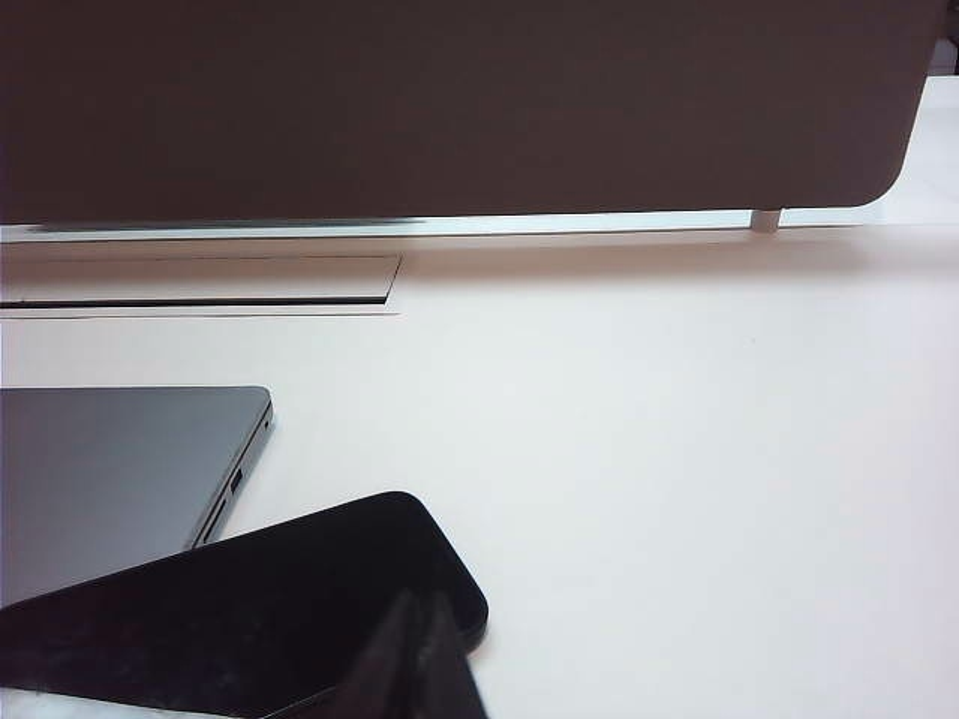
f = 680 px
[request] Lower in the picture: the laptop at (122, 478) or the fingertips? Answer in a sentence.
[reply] The fingertips are lower in the picture.
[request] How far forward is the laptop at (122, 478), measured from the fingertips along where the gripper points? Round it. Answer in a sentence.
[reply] The along-axis distance from the fingertips to the laptop at (122, 478) works out to 18 cm.
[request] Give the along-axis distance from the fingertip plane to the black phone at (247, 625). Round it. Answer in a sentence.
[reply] Moving straight along its axis, the tool tip reaches the level of the black phone at (247, 625) after 9 cm.
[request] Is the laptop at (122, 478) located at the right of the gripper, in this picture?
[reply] no
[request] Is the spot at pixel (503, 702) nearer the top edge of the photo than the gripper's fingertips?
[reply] No.
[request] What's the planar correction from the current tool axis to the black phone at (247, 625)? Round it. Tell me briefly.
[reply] You'd move 8 cm left and 13 cm down.
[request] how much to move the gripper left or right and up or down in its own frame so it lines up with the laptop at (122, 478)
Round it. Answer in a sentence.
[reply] It's 16 cm left and 13 cm down in the gripper's frame.
